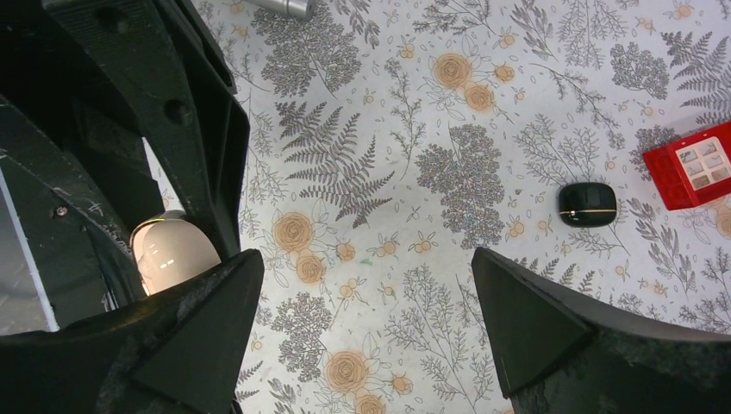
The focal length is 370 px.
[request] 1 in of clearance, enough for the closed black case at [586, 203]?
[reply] No
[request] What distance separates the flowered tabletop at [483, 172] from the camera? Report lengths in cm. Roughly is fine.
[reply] It's roughly 38 cm from the lens.
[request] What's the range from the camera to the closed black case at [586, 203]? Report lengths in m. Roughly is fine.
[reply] Maybe 0.35 m.
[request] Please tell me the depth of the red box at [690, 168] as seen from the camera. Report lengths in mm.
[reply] The depth is 379 mm.
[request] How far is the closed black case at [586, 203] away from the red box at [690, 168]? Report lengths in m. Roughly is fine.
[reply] approx 0.13 m
